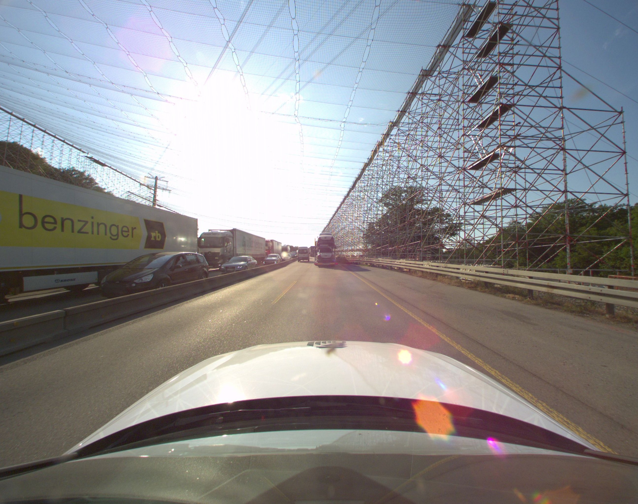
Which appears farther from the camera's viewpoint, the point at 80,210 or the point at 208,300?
the point at 80,210

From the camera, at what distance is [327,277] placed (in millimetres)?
14690

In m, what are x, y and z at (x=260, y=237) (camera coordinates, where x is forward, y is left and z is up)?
(34.12, 9.05, 1.83)

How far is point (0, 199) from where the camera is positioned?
6443mm

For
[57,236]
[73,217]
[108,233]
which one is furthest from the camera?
[108,233]

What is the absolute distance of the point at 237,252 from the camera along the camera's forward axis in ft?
80.2

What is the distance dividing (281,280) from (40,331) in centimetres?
985

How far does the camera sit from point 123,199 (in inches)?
411

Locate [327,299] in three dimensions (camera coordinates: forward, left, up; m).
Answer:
(7.76, -0.13, -1.58)

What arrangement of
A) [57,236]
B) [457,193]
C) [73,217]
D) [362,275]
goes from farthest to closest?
[457,193] > [362,275] > [73,217] > [57,236]

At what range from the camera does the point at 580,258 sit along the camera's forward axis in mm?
67696

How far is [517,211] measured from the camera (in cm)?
1348

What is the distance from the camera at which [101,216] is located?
30.8 ft

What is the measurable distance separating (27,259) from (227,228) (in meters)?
17.1

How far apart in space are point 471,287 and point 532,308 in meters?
3.65

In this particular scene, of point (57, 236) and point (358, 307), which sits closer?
point (358, 307)

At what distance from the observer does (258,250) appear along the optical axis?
32.9 m

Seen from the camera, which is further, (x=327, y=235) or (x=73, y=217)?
(x=327, y=235)

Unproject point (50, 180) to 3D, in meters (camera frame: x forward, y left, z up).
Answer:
(7.71, 8.82, 2.24)

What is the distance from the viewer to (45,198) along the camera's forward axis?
24.6 feet

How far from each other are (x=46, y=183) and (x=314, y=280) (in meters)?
10.8

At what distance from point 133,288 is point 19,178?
420 cm

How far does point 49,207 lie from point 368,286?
1159 cm
